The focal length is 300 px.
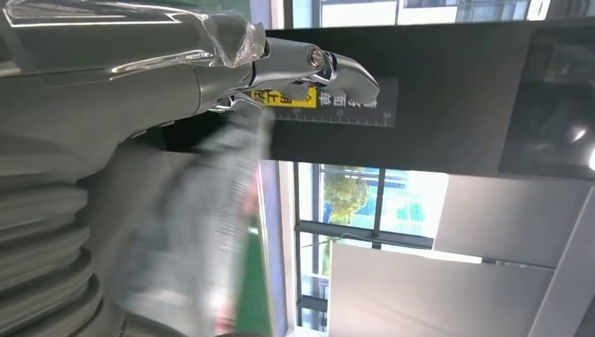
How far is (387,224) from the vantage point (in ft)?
9.381

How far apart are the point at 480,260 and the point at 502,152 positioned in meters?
2.546

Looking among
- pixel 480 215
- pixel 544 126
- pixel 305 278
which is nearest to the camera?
pixel 544 126

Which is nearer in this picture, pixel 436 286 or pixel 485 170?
pixel 485 170

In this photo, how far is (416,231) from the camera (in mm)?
2785

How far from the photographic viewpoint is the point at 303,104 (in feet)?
1.095

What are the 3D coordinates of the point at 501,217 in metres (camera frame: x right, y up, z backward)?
(1.515, -0.344, -2.246)

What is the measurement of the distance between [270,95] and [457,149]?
0.679 ft

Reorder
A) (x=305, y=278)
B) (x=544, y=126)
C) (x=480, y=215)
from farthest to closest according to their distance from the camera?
(x=305, y=278) > (x=480, y=215) > (x=544, y=126)

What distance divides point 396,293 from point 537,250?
113.9 cm

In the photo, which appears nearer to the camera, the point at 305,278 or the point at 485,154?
the point at 485,154

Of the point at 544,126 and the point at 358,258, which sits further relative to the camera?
the point at 358,258

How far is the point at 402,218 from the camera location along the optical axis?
2794 millimetres

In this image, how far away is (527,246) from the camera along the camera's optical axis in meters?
2.257

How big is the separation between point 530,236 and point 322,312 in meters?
2.250

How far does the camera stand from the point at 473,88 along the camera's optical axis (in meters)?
0.285

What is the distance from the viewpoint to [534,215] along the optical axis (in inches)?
85.60

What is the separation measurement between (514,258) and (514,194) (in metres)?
0.534

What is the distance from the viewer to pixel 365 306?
111.62 inches

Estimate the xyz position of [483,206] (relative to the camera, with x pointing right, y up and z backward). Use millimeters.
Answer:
(1388, -261, -2257)

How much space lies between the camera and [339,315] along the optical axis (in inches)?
116.40

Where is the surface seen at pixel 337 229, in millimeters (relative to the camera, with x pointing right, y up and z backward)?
(391, -586, -3071)

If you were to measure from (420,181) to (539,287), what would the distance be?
3.881 feet
